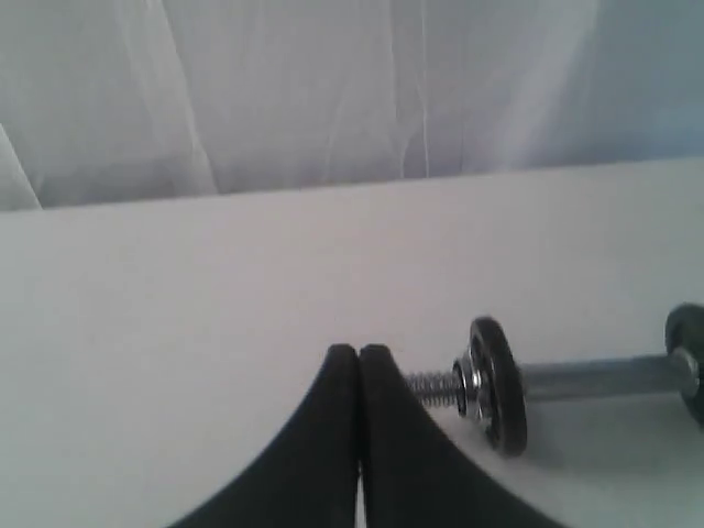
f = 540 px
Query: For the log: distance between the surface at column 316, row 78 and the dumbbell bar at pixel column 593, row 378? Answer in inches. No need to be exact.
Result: 19 inches
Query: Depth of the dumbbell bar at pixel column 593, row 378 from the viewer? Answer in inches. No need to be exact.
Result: 14 inches
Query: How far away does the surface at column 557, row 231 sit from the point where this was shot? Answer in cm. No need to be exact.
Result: 64 centimetres
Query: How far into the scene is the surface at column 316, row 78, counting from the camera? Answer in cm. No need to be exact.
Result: 70 centimetres
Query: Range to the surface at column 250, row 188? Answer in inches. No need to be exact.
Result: 31 inches
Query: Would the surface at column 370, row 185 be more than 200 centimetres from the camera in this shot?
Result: no
